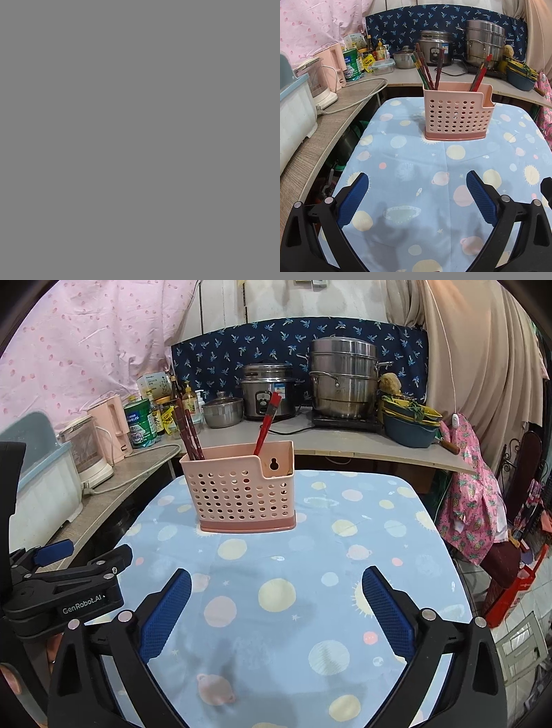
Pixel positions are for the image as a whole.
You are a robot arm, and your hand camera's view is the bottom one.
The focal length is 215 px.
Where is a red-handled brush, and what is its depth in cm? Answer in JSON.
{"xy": [265, 424], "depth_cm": 31.4}
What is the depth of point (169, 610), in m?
0.082
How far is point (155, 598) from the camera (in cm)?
7.8
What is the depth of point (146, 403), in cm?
68.6
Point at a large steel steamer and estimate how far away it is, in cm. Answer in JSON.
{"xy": [342, 376], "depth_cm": 61.0}
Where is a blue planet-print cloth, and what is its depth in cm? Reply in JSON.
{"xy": [311, 556], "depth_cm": 33.2}
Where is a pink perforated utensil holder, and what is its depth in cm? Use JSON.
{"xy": [242, 495], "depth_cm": 34.4}
